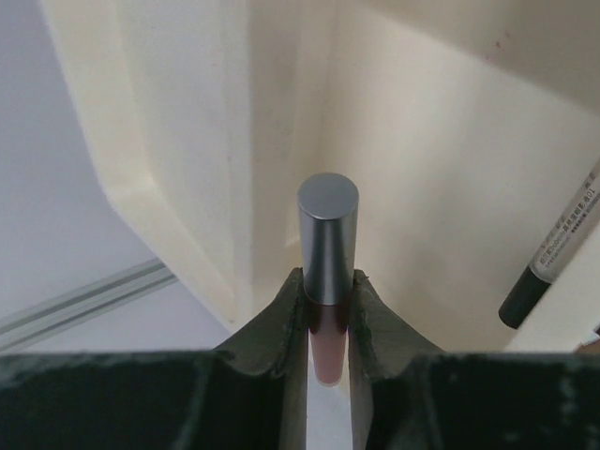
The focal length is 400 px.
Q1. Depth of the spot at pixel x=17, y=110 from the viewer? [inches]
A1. 14.7 inches

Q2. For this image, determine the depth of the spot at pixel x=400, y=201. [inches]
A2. 8.8 inches

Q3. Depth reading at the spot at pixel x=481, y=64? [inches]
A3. 6.1 inches

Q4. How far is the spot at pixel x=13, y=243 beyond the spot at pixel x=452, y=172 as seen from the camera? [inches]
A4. 10.3 inches

